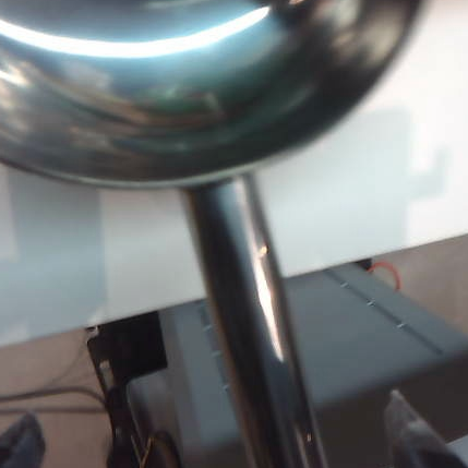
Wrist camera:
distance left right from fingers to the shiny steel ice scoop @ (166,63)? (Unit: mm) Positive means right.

-19

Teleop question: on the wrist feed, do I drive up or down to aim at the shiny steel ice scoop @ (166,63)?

up

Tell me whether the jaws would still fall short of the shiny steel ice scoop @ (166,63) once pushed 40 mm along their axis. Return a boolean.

true

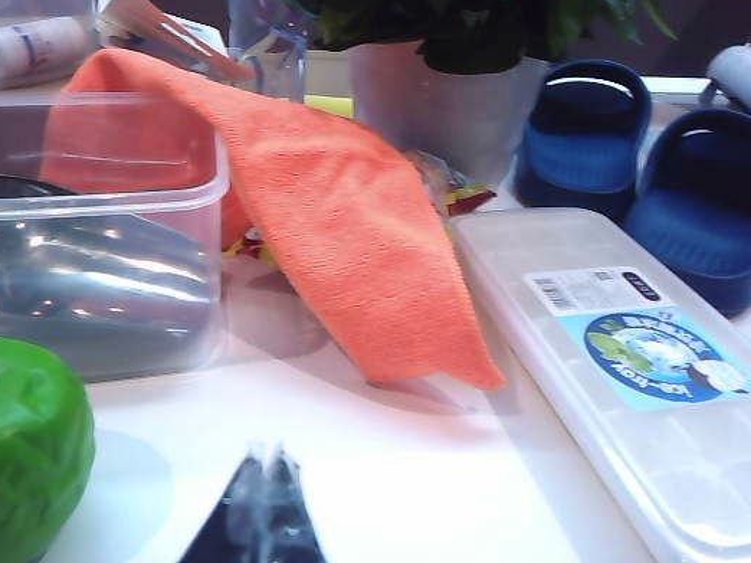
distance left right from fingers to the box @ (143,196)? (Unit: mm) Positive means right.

-72

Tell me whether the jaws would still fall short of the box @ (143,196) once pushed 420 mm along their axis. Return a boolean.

false

